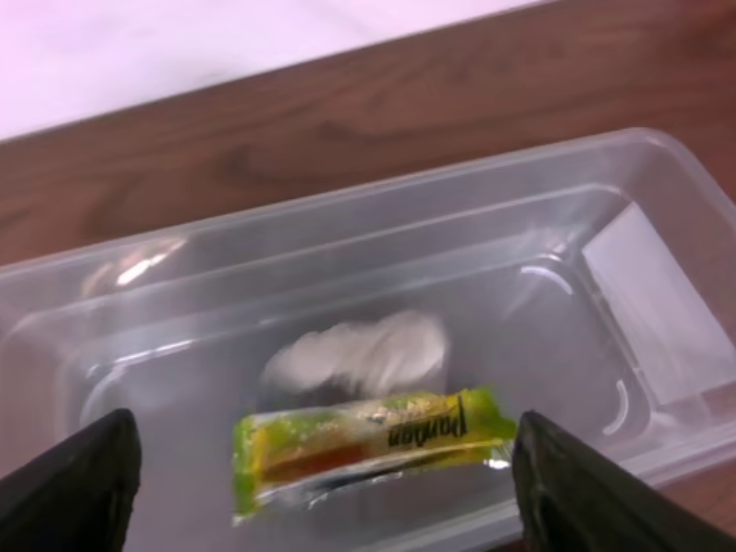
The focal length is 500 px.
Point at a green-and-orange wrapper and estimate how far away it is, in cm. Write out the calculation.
Location: (370, 442)
Edge pixels: (233, 472), (502, 415)
Size in pixels = √((502 − 233)² + (472 − 415)²) = 275 px
Physical size ≈ 13.4 cm
Distance from the camera = focal length × physical size / size in pixels = 500 × 13.4 / 275 = 24.4 cm
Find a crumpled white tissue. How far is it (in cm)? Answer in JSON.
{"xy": [356, 353], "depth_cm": 26.1}
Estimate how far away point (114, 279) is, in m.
0.195
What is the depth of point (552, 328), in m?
0.278
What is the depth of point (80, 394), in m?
0.263
